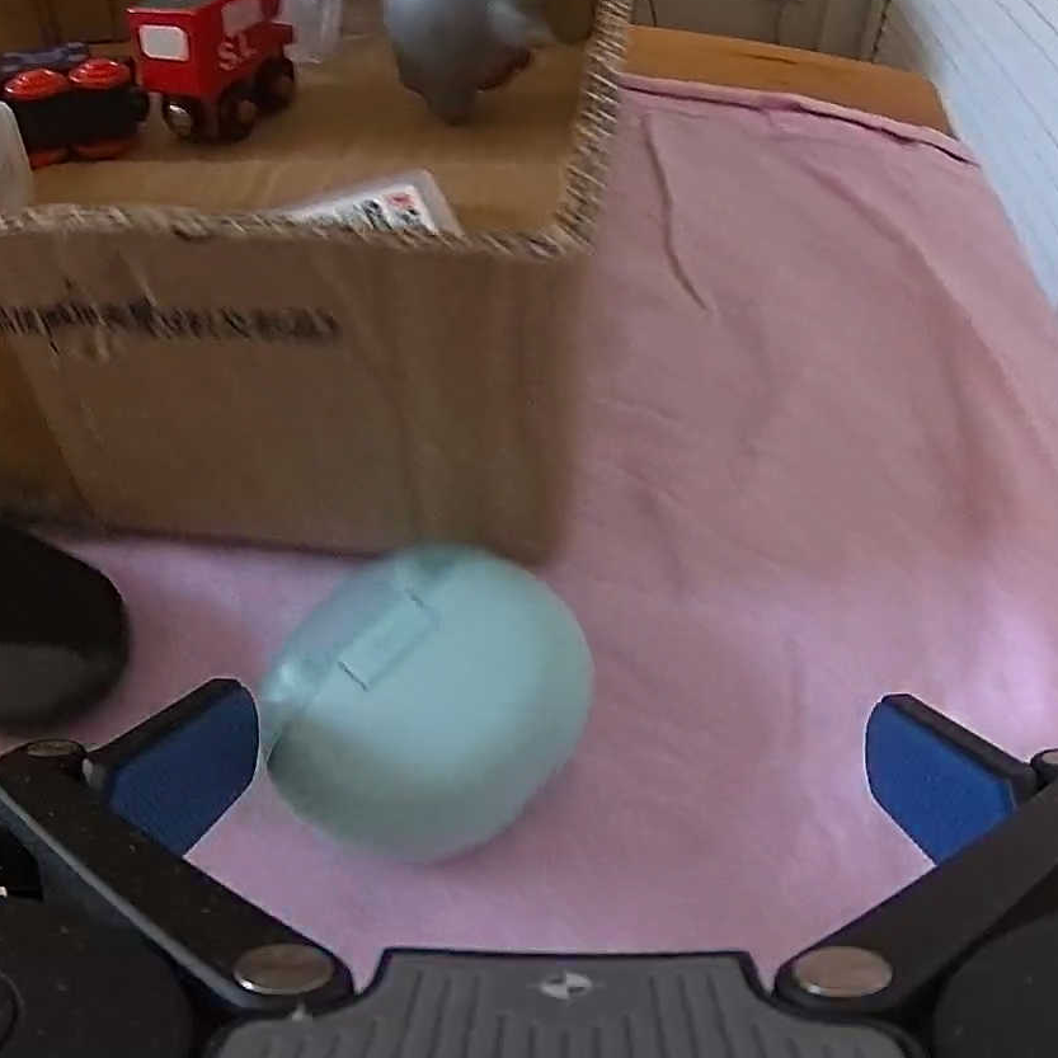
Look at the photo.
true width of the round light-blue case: 5 cm
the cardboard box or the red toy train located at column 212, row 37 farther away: The red toy train
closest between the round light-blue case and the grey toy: The round light-blue case
